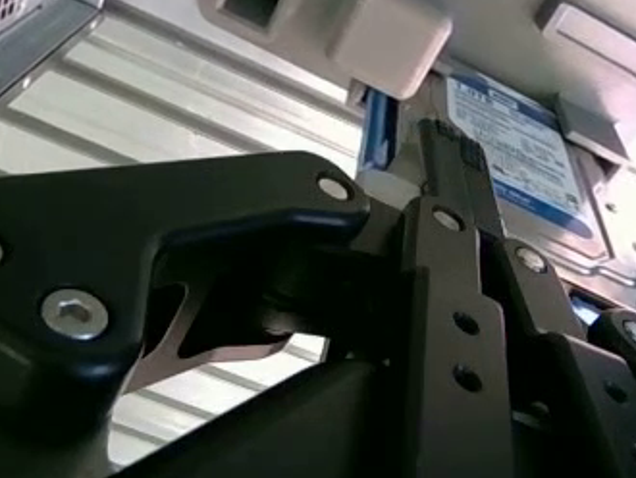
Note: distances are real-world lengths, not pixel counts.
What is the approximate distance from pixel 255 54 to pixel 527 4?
131 mm

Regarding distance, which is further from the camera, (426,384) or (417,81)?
(417,81)

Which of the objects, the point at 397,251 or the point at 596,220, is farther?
the point at 596,220

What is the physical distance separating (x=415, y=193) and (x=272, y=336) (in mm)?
39

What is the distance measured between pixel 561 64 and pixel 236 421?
0.312m

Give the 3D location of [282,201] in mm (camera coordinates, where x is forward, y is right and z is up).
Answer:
(108, -5, 5)

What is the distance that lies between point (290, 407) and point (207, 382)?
425 mm

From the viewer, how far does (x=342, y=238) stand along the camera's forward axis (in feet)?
0.373

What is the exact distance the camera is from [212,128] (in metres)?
0.396

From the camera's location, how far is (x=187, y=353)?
0.364 ft

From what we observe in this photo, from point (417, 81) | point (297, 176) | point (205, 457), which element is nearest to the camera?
point (205, 457)

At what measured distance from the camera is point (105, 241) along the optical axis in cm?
8.7

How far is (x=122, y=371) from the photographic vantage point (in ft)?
0.249

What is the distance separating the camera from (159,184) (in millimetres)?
101

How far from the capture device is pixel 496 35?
0.343 meters

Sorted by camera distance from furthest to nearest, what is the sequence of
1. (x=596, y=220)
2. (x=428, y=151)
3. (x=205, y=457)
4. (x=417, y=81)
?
(x=596, y=220) → (x=417, y=81) → (x=428, y=151) → (x=205, y=457)

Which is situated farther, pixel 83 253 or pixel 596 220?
pixel 596 220

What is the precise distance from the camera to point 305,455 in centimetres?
7.6

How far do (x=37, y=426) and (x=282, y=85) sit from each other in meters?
0.317

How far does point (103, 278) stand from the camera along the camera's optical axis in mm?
82

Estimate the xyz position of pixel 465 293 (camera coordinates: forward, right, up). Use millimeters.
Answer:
(101, 20, -7)

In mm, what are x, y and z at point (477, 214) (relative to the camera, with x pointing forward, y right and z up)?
(136, 29, 4)

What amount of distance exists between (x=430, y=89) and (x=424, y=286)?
0.716 ft
